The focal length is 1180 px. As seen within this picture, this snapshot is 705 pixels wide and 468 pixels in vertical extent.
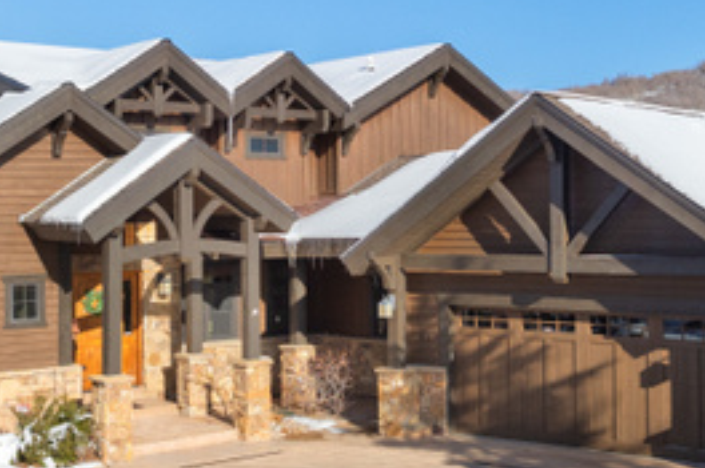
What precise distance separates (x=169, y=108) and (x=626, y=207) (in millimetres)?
9602

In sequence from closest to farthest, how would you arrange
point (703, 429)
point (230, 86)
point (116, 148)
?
point (703, 429), point (116, 148), point (230, 86)

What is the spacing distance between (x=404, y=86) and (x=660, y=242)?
10884mm

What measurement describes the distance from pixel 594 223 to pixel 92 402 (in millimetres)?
7732

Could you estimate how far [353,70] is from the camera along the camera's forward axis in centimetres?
2737

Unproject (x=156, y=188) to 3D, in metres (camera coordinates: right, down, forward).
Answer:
(-2.86, -0.67, 17.48)

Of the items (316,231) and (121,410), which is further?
(316,231)

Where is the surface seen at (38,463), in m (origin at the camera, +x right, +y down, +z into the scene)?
(-4.21, 3.08, 16.20)

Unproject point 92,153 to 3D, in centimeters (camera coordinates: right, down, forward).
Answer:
(-415, -129, 1912)

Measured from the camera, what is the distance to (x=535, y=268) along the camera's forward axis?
17.3 meters

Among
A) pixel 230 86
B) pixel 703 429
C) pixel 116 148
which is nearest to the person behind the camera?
pixel 703 429

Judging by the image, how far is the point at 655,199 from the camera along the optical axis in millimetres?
15183

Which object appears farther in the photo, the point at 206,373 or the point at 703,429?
the point at 206,373

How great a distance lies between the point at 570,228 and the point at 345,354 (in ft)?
20.9

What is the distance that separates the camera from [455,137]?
27.8 meters

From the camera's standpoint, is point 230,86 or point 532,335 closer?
point 532,335

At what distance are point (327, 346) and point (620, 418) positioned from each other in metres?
7.42

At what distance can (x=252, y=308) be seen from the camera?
18968mm

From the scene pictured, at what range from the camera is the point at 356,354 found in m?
22.5

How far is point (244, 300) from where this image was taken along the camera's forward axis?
62.2 feet

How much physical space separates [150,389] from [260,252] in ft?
10.0

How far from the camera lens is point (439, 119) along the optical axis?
27.4m

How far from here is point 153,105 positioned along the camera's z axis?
22.1 meters
